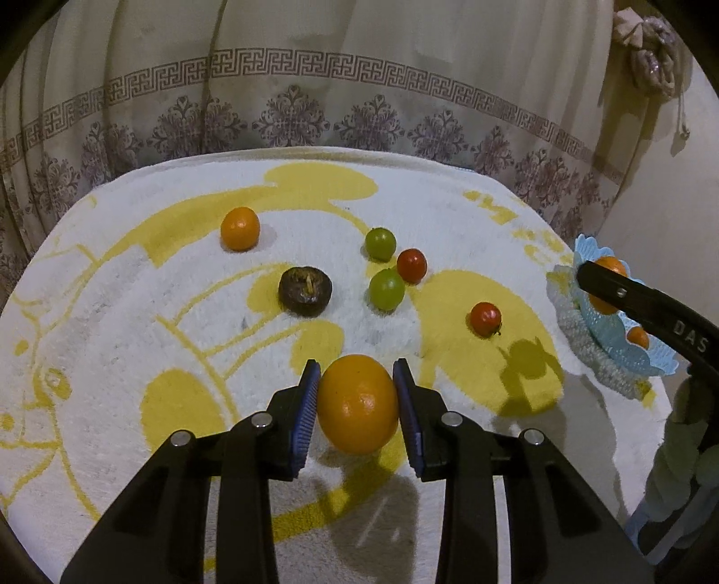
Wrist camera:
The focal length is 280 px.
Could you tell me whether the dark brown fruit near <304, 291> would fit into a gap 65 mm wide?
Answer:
yes
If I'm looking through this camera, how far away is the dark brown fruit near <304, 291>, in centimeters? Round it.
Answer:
19 cm or so.
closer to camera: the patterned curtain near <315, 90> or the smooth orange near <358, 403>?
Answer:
The smooth orange sits closer.
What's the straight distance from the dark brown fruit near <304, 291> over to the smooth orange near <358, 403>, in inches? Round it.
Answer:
Roughly 4 in.
